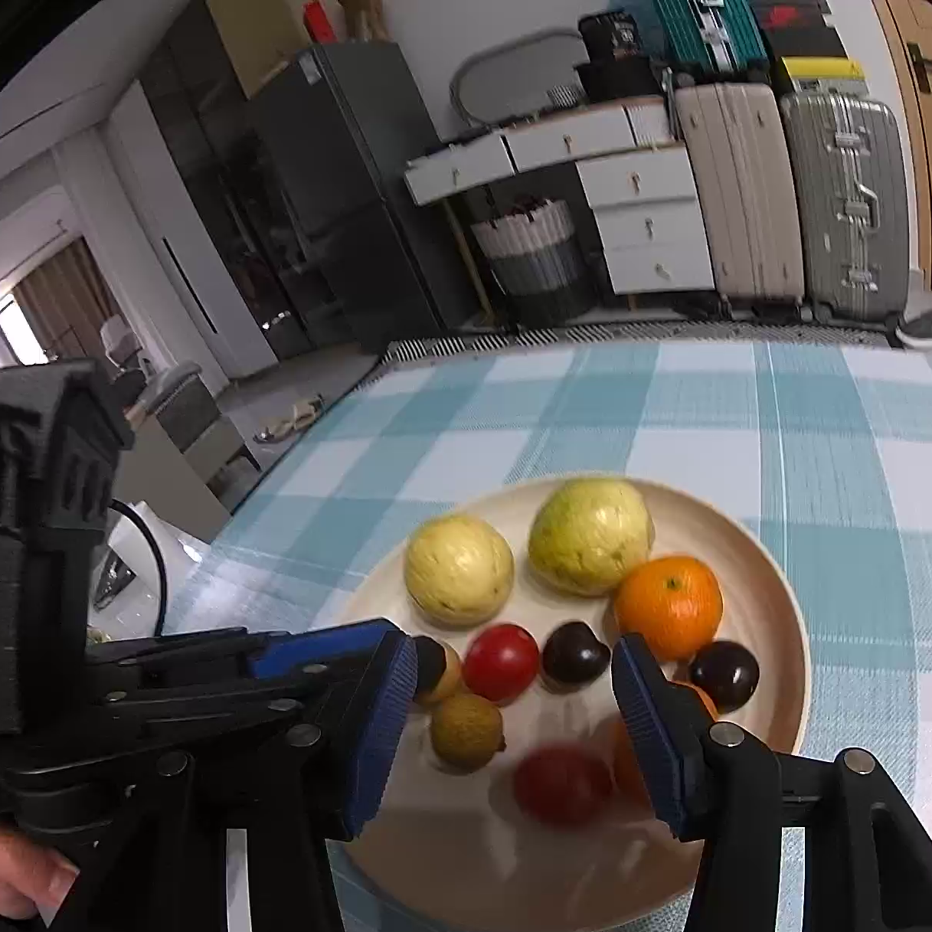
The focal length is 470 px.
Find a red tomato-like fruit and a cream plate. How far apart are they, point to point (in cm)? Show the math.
Red tomato-like fruit: pixel (501, 658), depth ≈ 16.6 cm
Cream plate: pixel (451, 845), depth ≈ 14.3 cm
Difference in the image plane ≈ 7.1 cm
Depth difference = 16.6 - 14.3 = 2.3 cm
Distance = √(difference in the image plane² + depth difference²) = √(7.1² + 2.3²) = 7.5 cm
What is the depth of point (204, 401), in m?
1.375
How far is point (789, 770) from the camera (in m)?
0.068
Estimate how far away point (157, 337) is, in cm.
236.3
